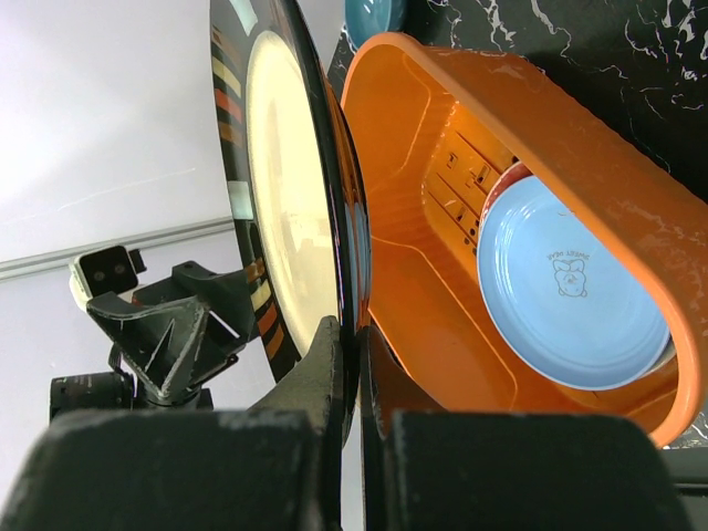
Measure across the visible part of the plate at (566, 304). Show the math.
Real span ≈ 19.6 cm
Opposite edges: (485, 222), (636, 378)
Apparent span = sqrt((636 - 485)^2 + (378 - 222)^2) = 217 px
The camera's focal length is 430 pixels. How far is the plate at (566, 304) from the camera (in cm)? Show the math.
Depth = focal length * real span / apparent span = 430 * 19.6 / 217 = 38.8 cm
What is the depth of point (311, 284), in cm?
21.8
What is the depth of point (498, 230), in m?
0.448
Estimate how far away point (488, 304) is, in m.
0.474
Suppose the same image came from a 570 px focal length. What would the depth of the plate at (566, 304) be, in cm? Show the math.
Depth = focal length * real span / apparent span = 570 * 19.6 / 217 = 51.5 cm
